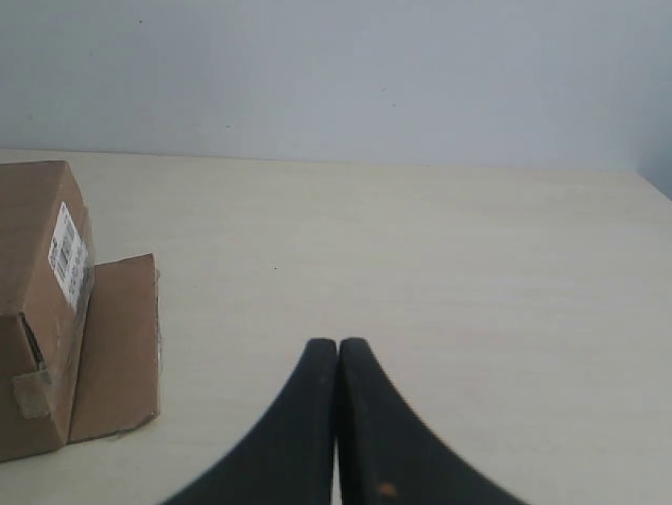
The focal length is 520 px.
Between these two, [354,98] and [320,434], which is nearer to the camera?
[320,434]

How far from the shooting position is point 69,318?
0.325 meters

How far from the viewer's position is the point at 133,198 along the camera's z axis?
0.580m

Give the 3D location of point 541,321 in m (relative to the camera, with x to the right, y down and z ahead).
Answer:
(0.169, 0.056, 0.434)

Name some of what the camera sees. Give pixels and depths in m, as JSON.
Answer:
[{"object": "box", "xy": [33, 304], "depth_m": 0.275}, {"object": "white label", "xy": [67, 255], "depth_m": 0.345}]

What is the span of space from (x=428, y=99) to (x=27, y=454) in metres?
0.539

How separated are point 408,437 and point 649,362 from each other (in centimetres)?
39.7

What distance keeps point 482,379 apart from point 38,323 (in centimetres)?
28.3

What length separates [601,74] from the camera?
24.76 inches

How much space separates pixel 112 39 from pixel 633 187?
657mm

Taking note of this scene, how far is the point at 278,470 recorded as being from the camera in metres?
0.069

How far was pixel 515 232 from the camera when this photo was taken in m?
0.557

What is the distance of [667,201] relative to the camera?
2.093ft

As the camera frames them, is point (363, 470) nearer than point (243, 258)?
Yes

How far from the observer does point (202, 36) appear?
1.957ft

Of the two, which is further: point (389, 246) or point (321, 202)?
point (321, 202)

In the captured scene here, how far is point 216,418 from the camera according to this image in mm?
337

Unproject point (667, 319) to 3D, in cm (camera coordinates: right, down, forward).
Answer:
(27.8, 5.6, 44.6)
